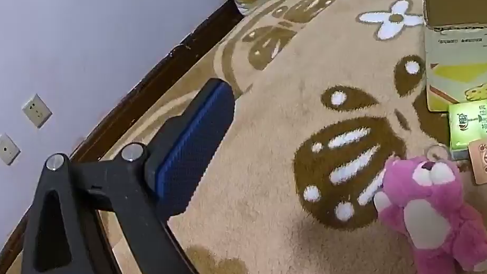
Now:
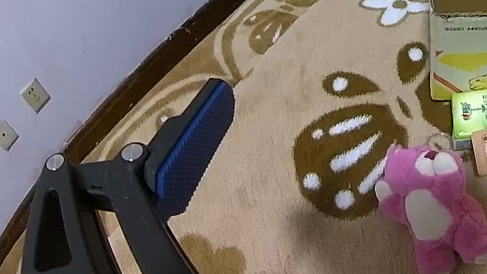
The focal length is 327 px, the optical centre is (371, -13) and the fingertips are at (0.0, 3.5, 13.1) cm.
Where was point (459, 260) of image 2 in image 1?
[459, 267]
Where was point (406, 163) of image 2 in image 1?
[404, 174]
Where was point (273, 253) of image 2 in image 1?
[275, 264]
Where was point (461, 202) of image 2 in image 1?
[460, 211]
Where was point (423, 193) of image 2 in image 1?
[421, 203]
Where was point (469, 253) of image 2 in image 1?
[469, 261]
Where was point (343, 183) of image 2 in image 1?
[343, 195]
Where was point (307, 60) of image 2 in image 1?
[306, 75]
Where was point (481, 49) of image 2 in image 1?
[476, 60]
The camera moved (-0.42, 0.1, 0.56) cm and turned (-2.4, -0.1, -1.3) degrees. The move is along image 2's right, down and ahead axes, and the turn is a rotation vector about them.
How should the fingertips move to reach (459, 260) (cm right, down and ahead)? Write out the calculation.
Same point in image 1: (459, 267)
Lens distortion: too large to triangulate
Depth by eye ≈ 16.7 cm
Right of the camera ≈ 6.4 cm
Down from the camera ≈ 19.7 cm
From the fingertips = (right, down, depth) − fingertips = (6.4, 19.7, 16.7) − (0.0, 3.5, 13.1) = (6.4, 16.2, 3.6) cm
If I closed now, would that point be between the fingertips? no
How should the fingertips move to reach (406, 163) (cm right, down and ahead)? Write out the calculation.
Same point in image 1: (404, 174)
Lens distortion: too large to triangulate
Depth by eye ≈ 22.2 cm
Right of the camera ≈ 2.7 cm
Down from the camera ≈ 13.5 cm
From the fingertips = (right, down, depth) − fingertips = (2.7, 13.5, 22.2) − (0.0, 3.5, 13.1) = (2.7, 10.0, 9.1) cm
If I closed now, would that point be between the fingertips? no
